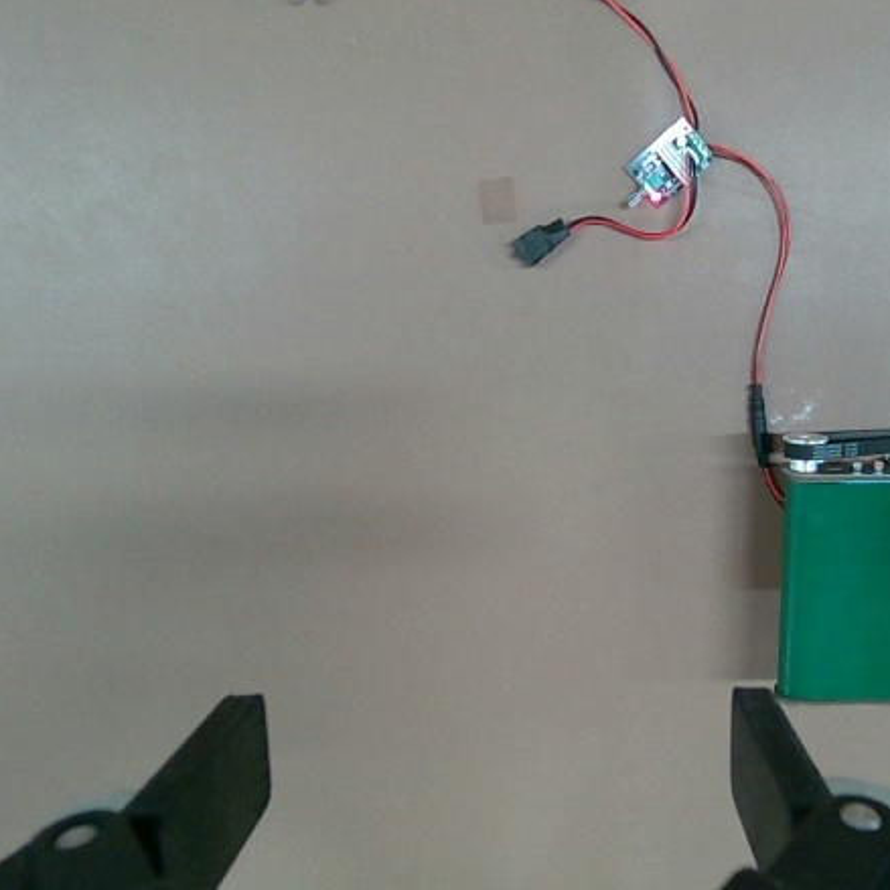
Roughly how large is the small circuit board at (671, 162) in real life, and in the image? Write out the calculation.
True size ≈ 6.2 cm
Endpoints: (627, 200), (700, 138)
Size in pixels = sqrt((700 - 627)^2 + (200 - 138)^2) = 96 px
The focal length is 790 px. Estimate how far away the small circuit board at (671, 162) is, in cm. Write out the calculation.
Distance from the camera = focal length * true size / size in pixels = 790 * 6.2 / 96 = 51.0 cm
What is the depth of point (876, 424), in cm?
55.8
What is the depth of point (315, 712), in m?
0.600
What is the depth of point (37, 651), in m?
0.593
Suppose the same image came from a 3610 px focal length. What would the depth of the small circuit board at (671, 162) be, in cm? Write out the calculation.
Distance from the camera = focal length * true size / size in pixels = 3610 * 6.2 / 96 = 233.1 cm
